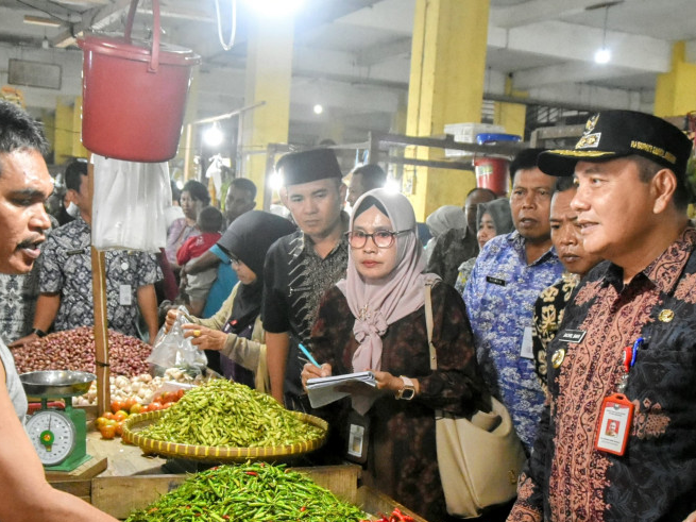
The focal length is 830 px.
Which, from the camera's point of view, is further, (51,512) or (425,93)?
(425,93)

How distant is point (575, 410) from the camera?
217 centimetres

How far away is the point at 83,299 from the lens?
5.15 meters

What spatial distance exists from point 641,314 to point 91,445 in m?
2.34

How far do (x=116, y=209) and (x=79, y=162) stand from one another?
2375 millimetres

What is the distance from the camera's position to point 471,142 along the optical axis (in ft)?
22.6

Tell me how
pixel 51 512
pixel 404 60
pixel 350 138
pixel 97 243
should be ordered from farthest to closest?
1. pixel 350 138
2. pixel 404 60
3. pixel 97 243
4. pixel 51 512

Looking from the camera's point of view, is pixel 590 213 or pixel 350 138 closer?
pixel 590 213

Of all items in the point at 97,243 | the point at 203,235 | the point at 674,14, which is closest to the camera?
the point at 97,243

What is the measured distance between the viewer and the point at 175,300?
19.1 feet

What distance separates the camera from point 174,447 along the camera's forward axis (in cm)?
288

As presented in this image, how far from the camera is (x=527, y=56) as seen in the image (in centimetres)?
1773

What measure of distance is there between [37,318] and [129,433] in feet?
7.39

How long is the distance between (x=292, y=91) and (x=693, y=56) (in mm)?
10906

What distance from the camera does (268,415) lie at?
3159 mm

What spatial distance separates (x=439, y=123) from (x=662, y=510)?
267 inches

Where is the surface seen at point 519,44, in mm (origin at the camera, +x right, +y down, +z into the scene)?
(3143, -3962, 15205)

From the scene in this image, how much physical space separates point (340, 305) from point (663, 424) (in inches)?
68.0

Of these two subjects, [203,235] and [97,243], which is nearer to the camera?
[97,243]

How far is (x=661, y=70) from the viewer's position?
51.6ft

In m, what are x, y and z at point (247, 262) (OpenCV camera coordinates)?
(-0.63, 0.01, 5.20)

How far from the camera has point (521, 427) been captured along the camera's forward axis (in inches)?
132

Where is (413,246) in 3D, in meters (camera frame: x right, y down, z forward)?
(0.27, -0.06, 3.35)
